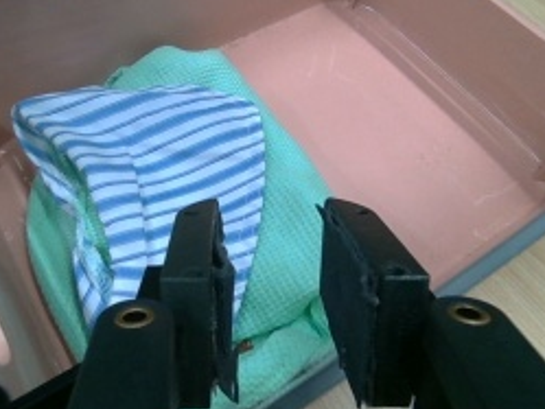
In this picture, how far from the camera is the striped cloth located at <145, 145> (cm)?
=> 20.6cm.
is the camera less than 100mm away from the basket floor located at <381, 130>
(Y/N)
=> N.
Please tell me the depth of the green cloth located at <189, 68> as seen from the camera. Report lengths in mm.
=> 234mm.
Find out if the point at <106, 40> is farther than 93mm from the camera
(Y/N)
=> Y.
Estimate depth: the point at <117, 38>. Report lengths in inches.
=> 9.2in.
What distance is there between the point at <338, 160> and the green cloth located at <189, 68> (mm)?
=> 88mm.
